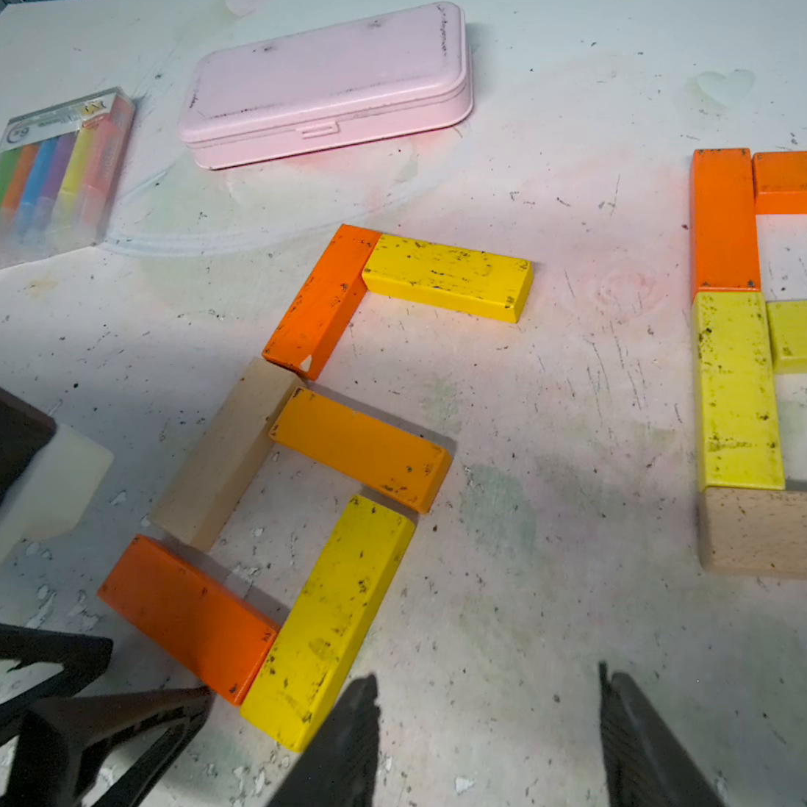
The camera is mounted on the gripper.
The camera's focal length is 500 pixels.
Please tell me the depth of the pink case at [328, 84] as seen from the camera. Round it.
~32 cm
length the pink case at [328, 84] please
Round it.
~20 cm
Check whether the width of the pink case at [328, 84] is under 6 cm.
No
Quick one: depth of the flowered table at [589, 445]? Round it.
~23 cm
